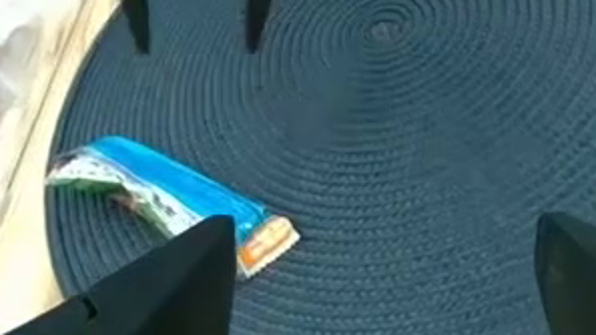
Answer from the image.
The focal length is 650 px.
From the bar at column 169, row 195, how far is the point at column 504, row 317? Use a full sentence.
Measured point to point, the bar at column 169, row 195 and the point at column 504, row 317 are 14.1 cm apart.
From the point at column 233, row 71, how far is the point at column 404, row 167? Use a full sentence.
Measured point to point, the point at column 233, row 71 and the point at column 404, row 167 are 11.8 cm apart.
From the point at column 308, row 37, how far is the point at column 554, row 121? Use a full sentence.
Measured point to point, the point at column 308, row 37 and the point at column 554, row 121 are 13.5 cm apart.
